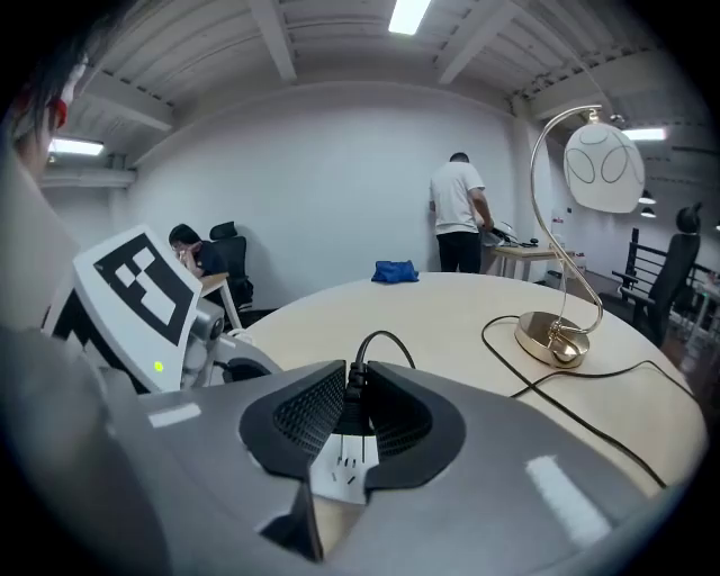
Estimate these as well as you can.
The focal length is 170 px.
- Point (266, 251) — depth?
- 1.53m.
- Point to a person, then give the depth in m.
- (459, 214), 1.10m
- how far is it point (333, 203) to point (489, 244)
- 1.38m.
